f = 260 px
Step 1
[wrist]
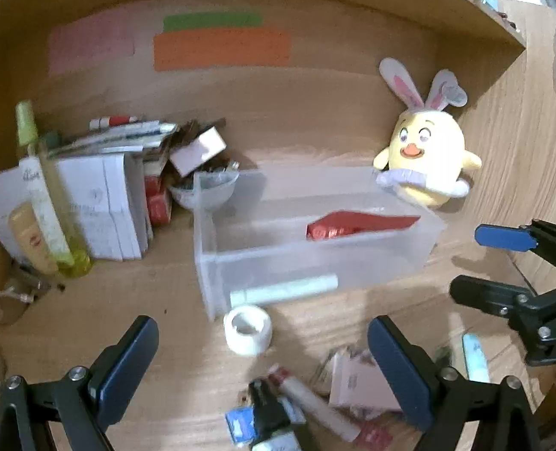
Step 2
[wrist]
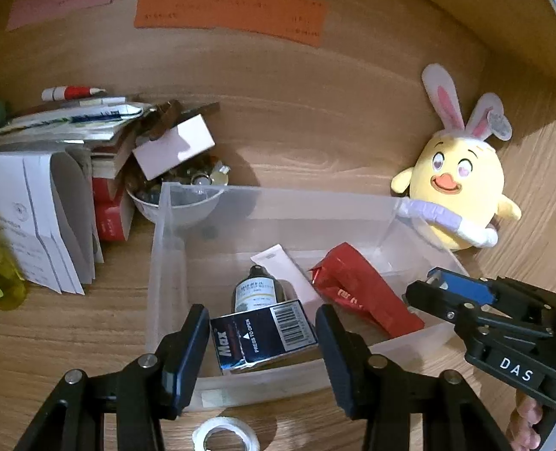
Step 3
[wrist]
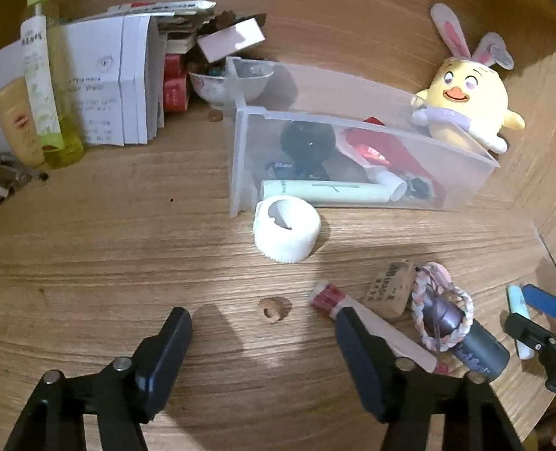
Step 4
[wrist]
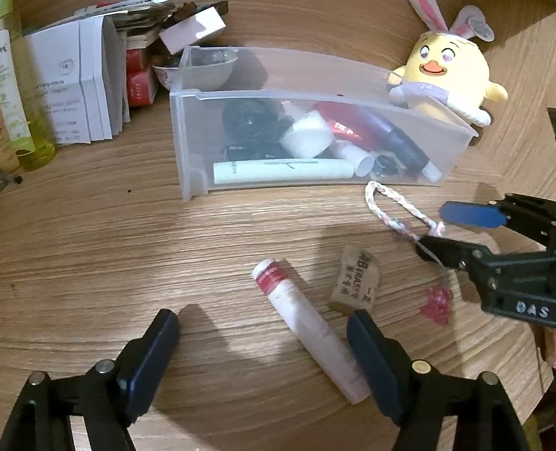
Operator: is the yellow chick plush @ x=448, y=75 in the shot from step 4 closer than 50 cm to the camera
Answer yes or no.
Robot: Yes
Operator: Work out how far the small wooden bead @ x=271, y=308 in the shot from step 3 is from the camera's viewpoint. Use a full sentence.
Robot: The z-distance from the camera to the small wooden bead @ x=271, y=308 in the shot from step 3 is 13.0 cm.
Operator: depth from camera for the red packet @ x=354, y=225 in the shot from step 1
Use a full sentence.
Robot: The depth of the red packet @ x=354, y=225 in the shot from step 1 is 31.3 cm.
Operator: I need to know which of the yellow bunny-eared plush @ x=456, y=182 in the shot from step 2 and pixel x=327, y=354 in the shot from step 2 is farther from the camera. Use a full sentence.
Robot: As for the yellow bunny-eared plush @ x=456, y=182 in the shot from step 2 and pixel x=327, y=354 in the shot from step 2, the farther away is the yellow bunny-eared plush @ x=456, y=182 in the shot from step 2.
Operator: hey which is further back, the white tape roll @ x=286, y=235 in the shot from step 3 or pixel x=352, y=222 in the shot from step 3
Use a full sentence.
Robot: Depth comparison of the white tape roll @ x=286, y=235 in the shot from step 3 and pixel x=352, y=222 in the shot from step 3: the farther is pixel x=352, y=222 in the shot from step 3.
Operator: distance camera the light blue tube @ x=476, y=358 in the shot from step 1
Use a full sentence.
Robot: Measured from the camera, the light blue tube @ x=476, y=358 in the shot from step 1 is 17.2 cm away.
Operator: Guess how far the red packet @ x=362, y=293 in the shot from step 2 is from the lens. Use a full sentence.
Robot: The red packet @ x=362, y=293 in the shot from step 2 appears at a camera distance of 22.7 cm.
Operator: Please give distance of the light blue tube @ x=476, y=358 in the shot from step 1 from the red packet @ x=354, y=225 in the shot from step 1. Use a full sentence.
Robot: Taking depth into account, the light blue tube @ x=476, y=358 in the shot from step 1 and the red packet @ x=354, y=225 in the shot from step 1 are 21.0 cm apart.
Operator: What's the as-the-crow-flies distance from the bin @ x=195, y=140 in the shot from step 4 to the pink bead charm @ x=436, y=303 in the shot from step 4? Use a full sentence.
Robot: The actual distance between the bin @ x=195, y=140 in the shot from step 4 and the pink bead charm @ x=436, y=303 in the shot from step 4 is close to 18.1 cm.
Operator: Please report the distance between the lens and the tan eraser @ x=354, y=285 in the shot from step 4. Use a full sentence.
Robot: Along the camera's viewing axis, the tan eraser @ x=354, y=285 in the shot from step 4 is 13.3 cm out.
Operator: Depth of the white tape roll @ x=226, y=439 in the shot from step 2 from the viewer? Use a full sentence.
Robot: Seen from the camera, the white tape roll @ x=226, y=439 in the shot from step 2 lies at a depth of 12.5 cm.
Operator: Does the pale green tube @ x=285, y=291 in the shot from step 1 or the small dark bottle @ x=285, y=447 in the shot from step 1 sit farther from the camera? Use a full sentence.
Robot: Of the pale green tube @ x=285, y=291 in the shot from step 1 and the small dark bottle @ x=285, y=447 in the shot from step 1, the one sitting further away is the pale green tube.
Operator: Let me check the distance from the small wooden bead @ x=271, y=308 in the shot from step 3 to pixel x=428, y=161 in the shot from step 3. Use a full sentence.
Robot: The straight-line distance between the small wooden bead @ x=271, y=308 in the shot from step 3 and pixel x=428, y=161 in the shot from step 3 is 16.2 cm.
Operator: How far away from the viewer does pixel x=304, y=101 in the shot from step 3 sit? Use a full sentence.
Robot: In camera coordinates, pixel x=304, y=101 in the shot from step 3 has a depth of 28.4 cm.
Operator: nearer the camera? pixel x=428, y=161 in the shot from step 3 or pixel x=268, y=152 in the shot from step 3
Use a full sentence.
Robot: In the comparison between pixel x=428, y=161 in the shot from step 3 and pixel x=268, y=152 in the shot from step 3, the closer to the camera is pixel x=268, y=152 in the shot from step 3.
